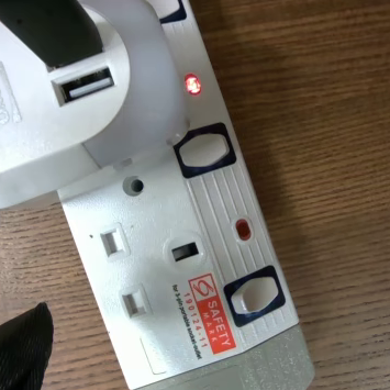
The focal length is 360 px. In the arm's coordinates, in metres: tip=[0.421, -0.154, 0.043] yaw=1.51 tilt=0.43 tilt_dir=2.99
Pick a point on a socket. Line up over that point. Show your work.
Socket: pixel (194, 276)
Spot straight below the gripper: (220, 298)
Offset right in the image ≈ -0.009 m
Offset up in the image ≈ 0.007 m
Image right, in the arm's axes = (cos(yaw), sin(yaw)) = (cos(1.51), sin(1.51)) = (0.061, 0.998)
Image up, in the arm's axes = (-sin(yaw), cos(yaw)) = (-0.998, 0.061)
Move = offset right × image right + offset up × image up = -0.009 × (0.061, 0.998) + 0.007 × (-0.998, 0.061) = (-0.008, -0.009) m
Goal = tip + move = (0.421, -0.154) + (-0.008, -0.009) = (0.413, -0.163) m
Length of the move = √((-0.008)² + (-0.009)²) = 0.012 m
Lined up before moving (within 0.02 m)? 0.012 < 0.02, so yes
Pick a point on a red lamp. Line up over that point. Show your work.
Red lamp: pixel (192, 83)
Spot straight below the gripper: (220, 298)
Offset right in the image ≈ -0.010 m
Offset up in the image ≈ 0.073 m
Image right, in the arm's axes = (cos(yaw), sin(yaw)) = (cos(1.51), sin(1.51)) = (0.061, 0.998)
Image up, in the arm's axes = (-sin(yaw), cos(yaw)) = (-0.998, 0.061)
Move = offset right × image right + offset up × image up = -0.010 × (0.061, 0.998) + 0.073 × (-0.998, 0.061) = (-0.073, -0.006) m
Goal = tip + move = (0.421, -0.154) + (-0.073, -0.006) = (0.348, -0.160) m
Length of the move = √((-0.073)² + (-0.006)²) = 0.073 m
Lined up before moving (within 0.02 m)? 0.073 ≥ 0.02, so no
